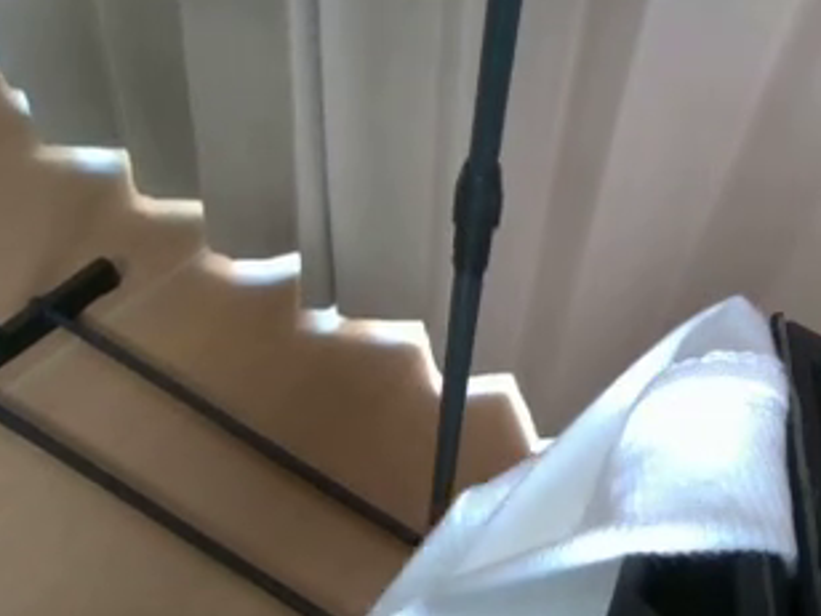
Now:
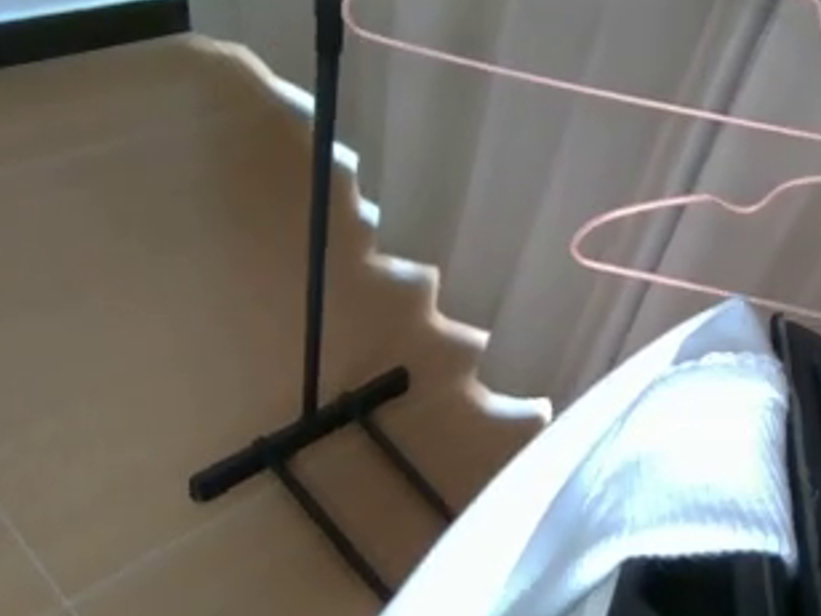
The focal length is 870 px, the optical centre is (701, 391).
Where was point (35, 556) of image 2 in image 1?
out of view
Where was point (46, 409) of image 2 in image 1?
out of view
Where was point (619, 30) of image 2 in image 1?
out of view
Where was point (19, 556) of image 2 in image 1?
out of view
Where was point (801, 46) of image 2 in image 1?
out of view
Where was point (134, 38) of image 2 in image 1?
out of view
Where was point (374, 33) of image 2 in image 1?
out of view
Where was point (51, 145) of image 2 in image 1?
out of view
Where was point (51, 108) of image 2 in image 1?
out of view
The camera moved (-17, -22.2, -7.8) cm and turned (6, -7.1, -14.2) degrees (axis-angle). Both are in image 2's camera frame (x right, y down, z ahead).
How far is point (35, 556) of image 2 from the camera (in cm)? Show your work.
Same point in image 1: out of view, so can't triangulate
Depth by eye ~ 120.2 cm
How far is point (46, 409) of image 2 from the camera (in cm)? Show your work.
Same point in image 1: out of view, so can't triangulate
Depth by eye ~ 132.1 cm
